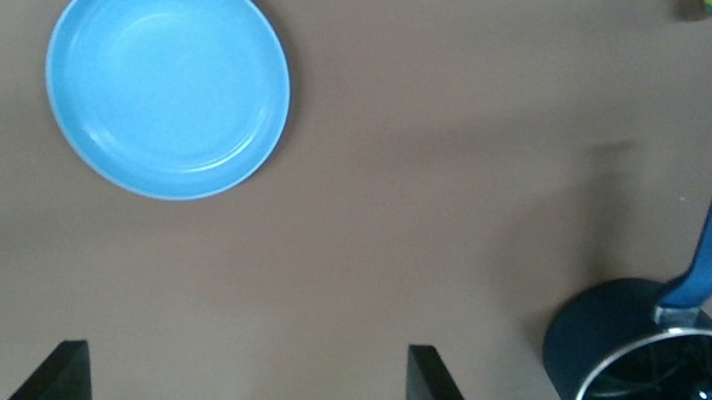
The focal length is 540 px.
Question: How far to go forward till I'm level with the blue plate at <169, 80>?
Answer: About 30.4 cm.

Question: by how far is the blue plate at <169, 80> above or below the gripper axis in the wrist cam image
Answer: Offset is 9.3 cm up.

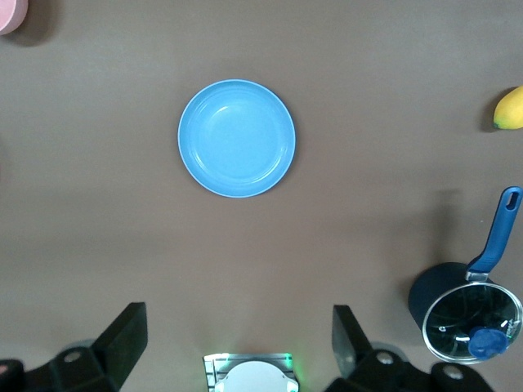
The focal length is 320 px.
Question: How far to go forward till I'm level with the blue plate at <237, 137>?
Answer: About 40.1 cm.

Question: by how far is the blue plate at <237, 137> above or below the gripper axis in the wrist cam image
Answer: Offset is 11.8 cm up.

